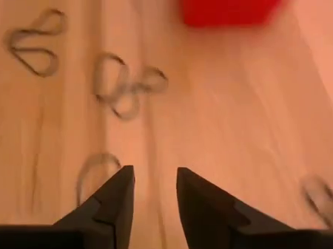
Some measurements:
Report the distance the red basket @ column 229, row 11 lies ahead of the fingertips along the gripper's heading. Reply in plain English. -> It's 20.4 cm.
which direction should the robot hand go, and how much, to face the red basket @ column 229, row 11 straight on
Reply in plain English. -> Move 9.5 cm to the right and 9.2 cm up to align with the red basket @ column 229, row 11.
